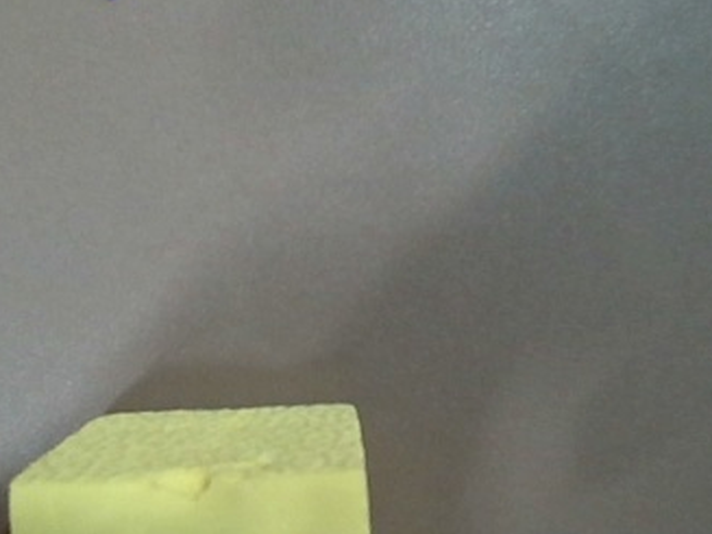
Prompt: Guess how far the spot at column 173, row 264 is from the lens. Roughly is fine. Write numbers in words.
Response: nineteen centimetres

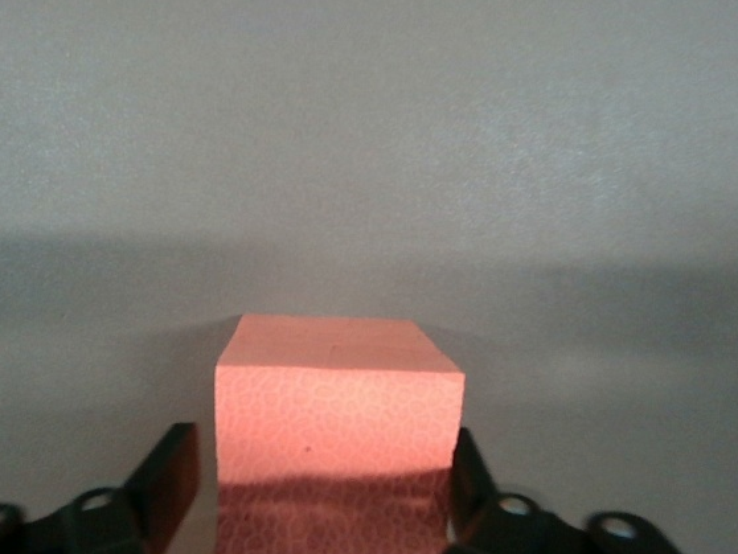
Prompt: Guess how far the spot at column 499, row 389 is from the lens. Roughly is fine. Write numbers in words.
Response: nineteen centimetres

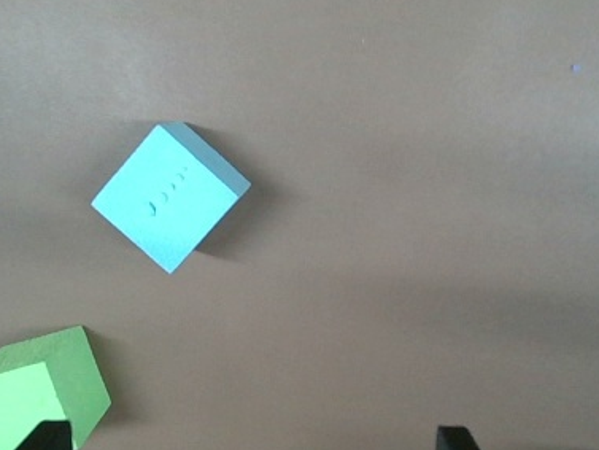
Prompt: Guess how far the spot at column 369, row 213 is from the lens. Roughly is fine. Write numbers in words.
Response: forty centimetres

